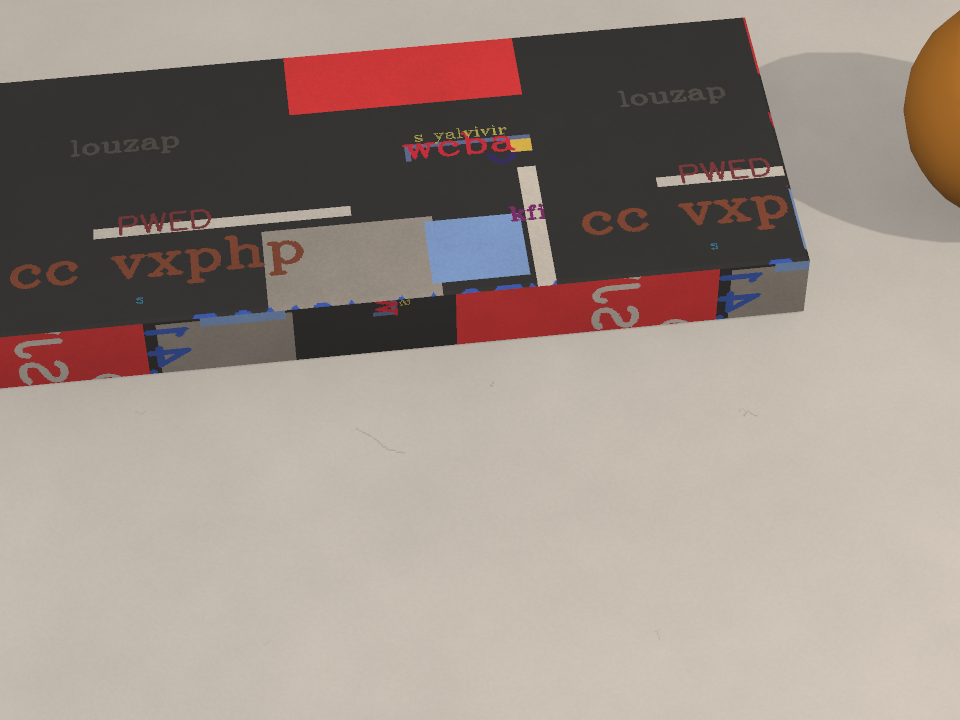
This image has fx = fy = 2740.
1. is the camera less than 40 centimetres away from pixel <788, 243>
[a] Yes
[b] No
[b] No
2. Depth estimate for pixel <1, 592>, please.
[a] 39 centimetres
[b] 104 centimetres
[c] 64 centimetres
[d] 24 centimetres
[c] 64 centimetres
3. How far does pixel <870, 462> lie from the point of view of this shot?
[a] 66 centimetres
[b] 37 centimetres
[a] 66 centimetres
4. How much distance separates the camera from pixel <547, 53>?
[a] 315 centimetres
[b] 72 centimetres
[c] 118 centimetres
[d] 193 centimetres
[b] 72 centimetres
5. From pixel <336, 241>, how far is pixel <418, 84>?
[a] 9 centimetres
[b] 6 centimetres
[b] 6 centimetres
6. How far does the camera sit from pixel <673, 357>?
[a] 68 centimetres
[b] 285 centimetres
[c] 140 centimetres
[a] 68 centimetres
